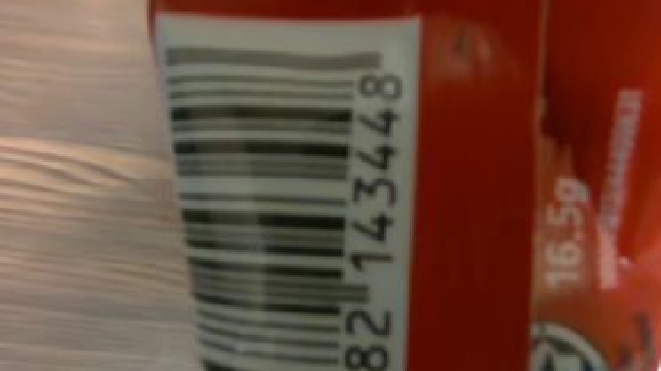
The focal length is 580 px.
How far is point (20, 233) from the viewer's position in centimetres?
26.2

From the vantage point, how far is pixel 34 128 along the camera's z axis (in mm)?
256

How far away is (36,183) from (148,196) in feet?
0.153

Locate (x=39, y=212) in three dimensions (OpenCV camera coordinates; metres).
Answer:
(-0.125, 0.012, 0.261)

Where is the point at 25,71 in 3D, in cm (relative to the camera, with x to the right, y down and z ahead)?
(-12.5, -4.7, 25.3)

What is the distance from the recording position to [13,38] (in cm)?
25.2

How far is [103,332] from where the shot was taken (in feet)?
0.879

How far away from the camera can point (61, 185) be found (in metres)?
0.259

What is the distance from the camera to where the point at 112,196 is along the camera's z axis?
260mm

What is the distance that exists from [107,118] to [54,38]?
0.123 feet

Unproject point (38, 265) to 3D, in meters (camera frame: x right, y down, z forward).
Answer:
(-0.127, 0.035, 0.264)

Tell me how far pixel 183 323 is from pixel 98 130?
93 mm

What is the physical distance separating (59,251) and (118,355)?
54 mm

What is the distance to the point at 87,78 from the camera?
25.4 centimetres

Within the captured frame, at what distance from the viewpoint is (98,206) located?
0.856 feet

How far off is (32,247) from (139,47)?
0.099m

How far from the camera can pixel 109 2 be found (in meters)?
0.250
